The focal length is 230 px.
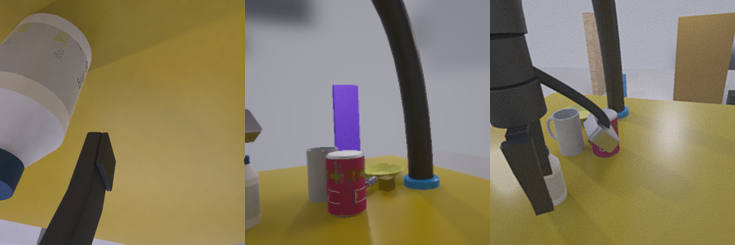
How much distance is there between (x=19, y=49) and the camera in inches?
5.32

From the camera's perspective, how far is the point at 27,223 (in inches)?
20.10

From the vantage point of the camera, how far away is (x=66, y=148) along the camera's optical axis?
0.952 feet

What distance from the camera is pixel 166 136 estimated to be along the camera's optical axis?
0.835 ft

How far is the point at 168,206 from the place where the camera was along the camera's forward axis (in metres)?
0.40

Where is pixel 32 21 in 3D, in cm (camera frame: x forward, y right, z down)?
(16.0, -5.8, -6.6)

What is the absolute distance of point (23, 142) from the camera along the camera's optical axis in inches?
4.59

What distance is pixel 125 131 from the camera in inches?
10.05

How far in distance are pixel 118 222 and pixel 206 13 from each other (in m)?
0.44

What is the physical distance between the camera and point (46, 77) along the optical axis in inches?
5.11

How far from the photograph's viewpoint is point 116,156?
0.29 m

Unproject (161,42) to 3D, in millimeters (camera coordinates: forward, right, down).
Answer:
(172, 30, -62)

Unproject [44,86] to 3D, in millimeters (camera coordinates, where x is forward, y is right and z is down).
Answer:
(126, -40, -19)
